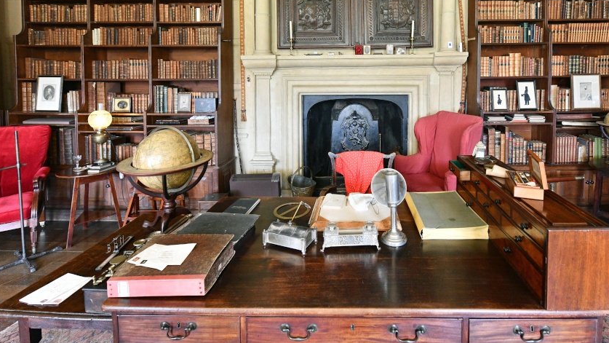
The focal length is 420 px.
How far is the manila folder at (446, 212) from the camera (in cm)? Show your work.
Edges: (416, 226), (488, 225)
True size: about 32.1 cm
Size in pixels = sqrt((488 - 416)^2 + (226 - 225)^2) = 72 px
Distance from the camera = focal length * true size / size in pixels = 420 * 32.1 / 72 = 187.2 cm
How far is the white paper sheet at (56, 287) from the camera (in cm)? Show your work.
Edges: (19, 301), (92, 277)
True size: about 26.2 cm
Size in pixels = sqrt((92 - 19)^2 + (301 - 277)^2) = 77 px
Distance from the camera = focal length * true size / size in pixels = 420 * 26.2 / 77 = 142.9 cm
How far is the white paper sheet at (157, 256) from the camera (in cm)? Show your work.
Edges: (127, 261), (196, 243)
True size: about 23.8 cm
Size in pixels = sqrt((196 - 127)^2 + (261 - 243)^2) = 71 px
Distance from the camera = focal length * true size / size in pixels = 420 * 23.8 / 71 = 140.8 cm
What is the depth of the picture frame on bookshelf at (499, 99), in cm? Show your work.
Edges: (498, 87), (498, 110)
True size: about 26.1 cm
Size in pixels = 110 - 87 = 23 px
Distance from the camera = focal length * true size / size in pixels = 420 * 26.1 / 23 = 476.6 cm
